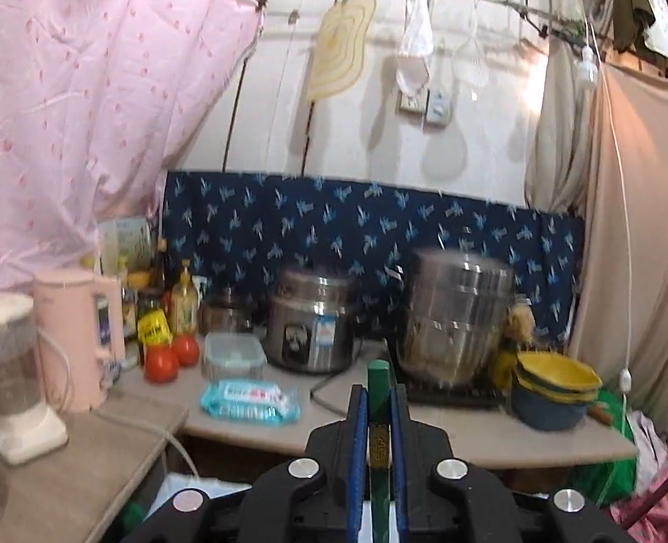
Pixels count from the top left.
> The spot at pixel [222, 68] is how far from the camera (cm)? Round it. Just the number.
115
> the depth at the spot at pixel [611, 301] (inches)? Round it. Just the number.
40
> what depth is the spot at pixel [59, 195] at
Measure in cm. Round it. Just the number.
68
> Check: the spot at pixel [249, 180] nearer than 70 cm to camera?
Nope.
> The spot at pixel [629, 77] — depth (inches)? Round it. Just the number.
36
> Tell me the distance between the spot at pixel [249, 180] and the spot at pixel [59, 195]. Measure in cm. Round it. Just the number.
62
